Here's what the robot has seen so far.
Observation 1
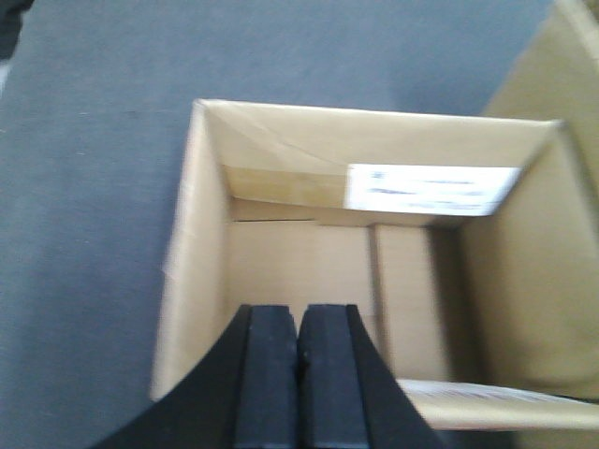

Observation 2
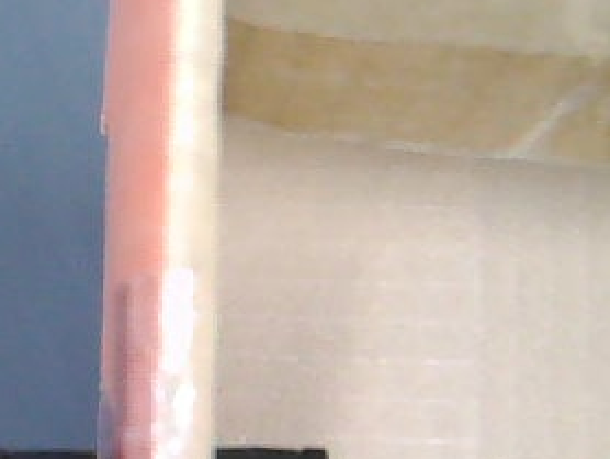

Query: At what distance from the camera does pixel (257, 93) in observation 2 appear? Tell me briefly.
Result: Roughly 22.5 centimeters from the viewpoint.
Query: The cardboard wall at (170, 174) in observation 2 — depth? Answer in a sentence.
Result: It's 8.8 centimeters away.
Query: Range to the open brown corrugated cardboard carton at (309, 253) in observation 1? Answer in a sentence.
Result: It's about 36.2 centimeters away.
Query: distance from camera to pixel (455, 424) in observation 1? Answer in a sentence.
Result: The camera is 19.0 centimeters from pixel (455, 424) in observation 1.
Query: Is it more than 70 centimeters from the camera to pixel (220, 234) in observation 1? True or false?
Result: False
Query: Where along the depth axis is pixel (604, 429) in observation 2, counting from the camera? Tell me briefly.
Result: 28.5 centimeters.
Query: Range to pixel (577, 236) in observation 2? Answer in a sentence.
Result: I'd say 29.0 centimeters.
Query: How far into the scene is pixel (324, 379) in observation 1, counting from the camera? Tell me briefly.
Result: Roughly 7.8 centimeters.
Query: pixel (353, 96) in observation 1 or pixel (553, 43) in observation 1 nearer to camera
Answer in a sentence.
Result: Pixel (553, 43) in observation 1 is closer to the camera.
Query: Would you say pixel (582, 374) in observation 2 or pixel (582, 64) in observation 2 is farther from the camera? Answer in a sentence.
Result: It's pixel (582, 374) in observation 2.
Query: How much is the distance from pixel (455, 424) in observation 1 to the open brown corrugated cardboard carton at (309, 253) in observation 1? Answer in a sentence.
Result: My estimate is 18.7 centimeters.
